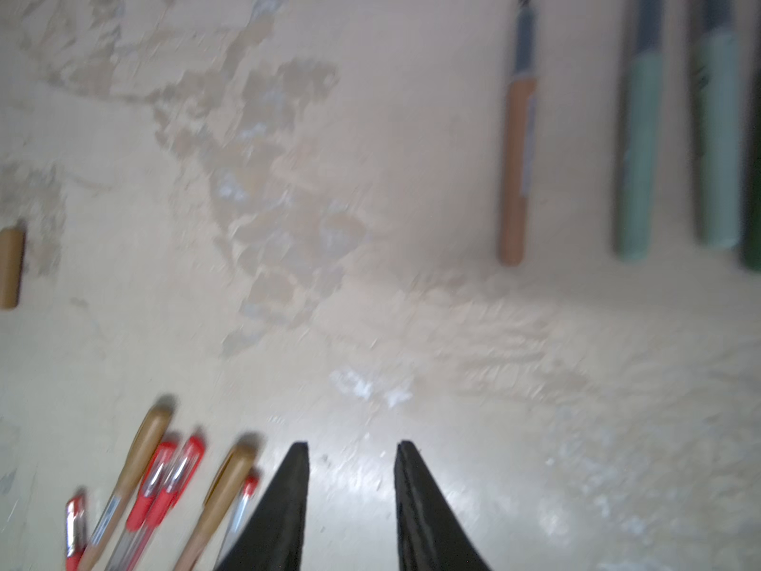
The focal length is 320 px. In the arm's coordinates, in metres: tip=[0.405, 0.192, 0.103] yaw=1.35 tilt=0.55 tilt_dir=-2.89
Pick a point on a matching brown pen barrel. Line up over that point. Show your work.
Matching brown pen barrel: at (10, 242)
Spot straight below the gripper: (391, 382)
Gap right in the image ≈ -0.279 m
Gap up in the image ≈ 0.082 m
Image right, in the arm's axes = (cos(yaw), sin(yaw)) = (cos(1.35), sin(1.35)) = (0.219, 0.976)
Image up, in the arm's axes = (-sin(yaw), cos(yaw)) = (-0.976, 0.219)
Move = gap right · image right + gap up · image up = -0.279 · (0.219, 0.976) + 0.082 · (-0.976, 0.219) = (-0.141, -0.254) m
Goal = tip + move = (0.405, 0.192) + (-0.141, -0.254) = (0.264, -0.062) m
Distance to move = √((-0.141)² + (-0.254)²) = 0.291 m
Lined up before the move (within 0.02 m)? 0.291 ≥ 0.02, so no
